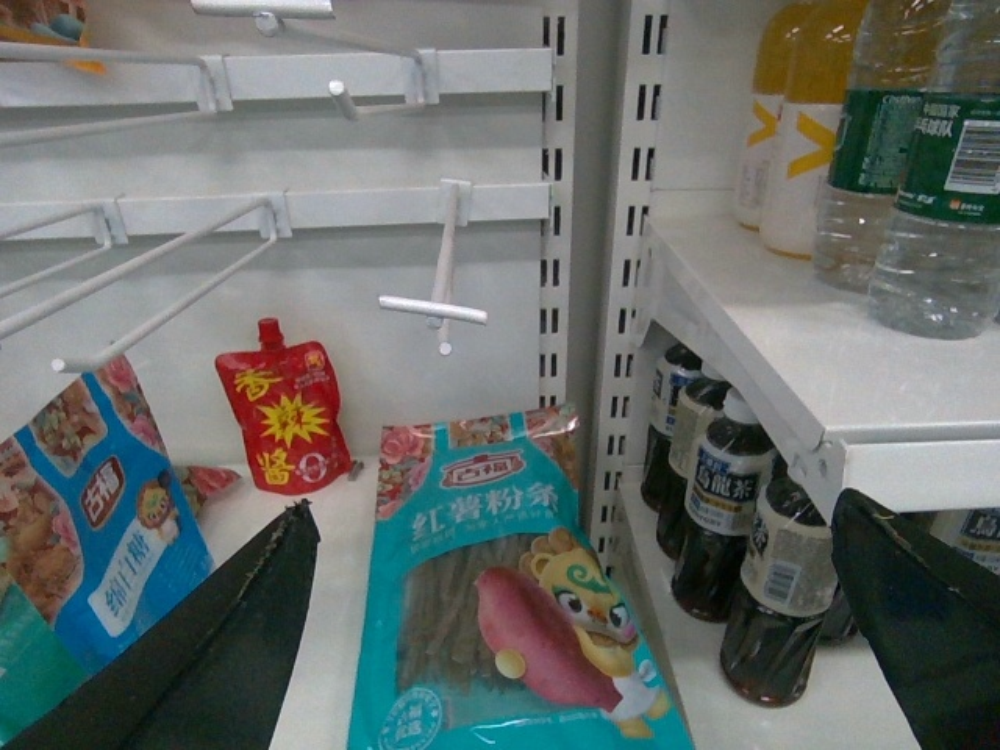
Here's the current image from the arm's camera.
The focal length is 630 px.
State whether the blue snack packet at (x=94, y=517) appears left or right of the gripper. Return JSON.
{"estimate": "left"}
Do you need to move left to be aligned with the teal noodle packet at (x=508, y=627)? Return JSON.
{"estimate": true}
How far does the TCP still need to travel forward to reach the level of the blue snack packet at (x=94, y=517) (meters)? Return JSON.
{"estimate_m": 0.18}
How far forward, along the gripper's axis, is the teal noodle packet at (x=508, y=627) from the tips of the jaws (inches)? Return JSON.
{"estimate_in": 8}
